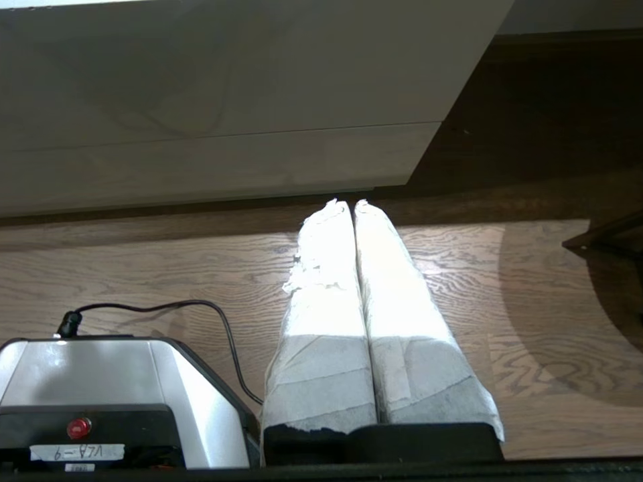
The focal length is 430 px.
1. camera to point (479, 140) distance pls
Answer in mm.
Approximately 1034 mm.
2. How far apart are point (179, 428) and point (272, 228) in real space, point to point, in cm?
Approximately 47.3 cm.
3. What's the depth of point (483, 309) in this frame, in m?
Approximately 0.931 m.
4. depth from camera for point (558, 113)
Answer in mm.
Approximately 1060 mm.
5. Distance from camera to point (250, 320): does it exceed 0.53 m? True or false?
True.
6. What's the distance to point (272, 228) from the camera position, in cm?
Approximately 96.1 cm.
